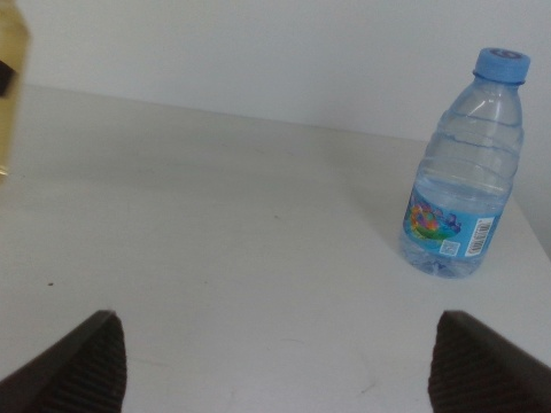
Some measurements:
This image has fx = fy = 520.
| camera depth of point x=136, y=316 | 33.4 cm. |
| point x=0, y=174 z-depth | 38.2 cm. |
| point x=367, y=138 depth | 63.5 cm. |
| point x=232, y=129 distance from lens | 60.9 cm. |
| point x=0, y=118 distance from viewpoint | 35.6 cm. |
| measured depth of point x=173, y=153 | 53.9 cm. |
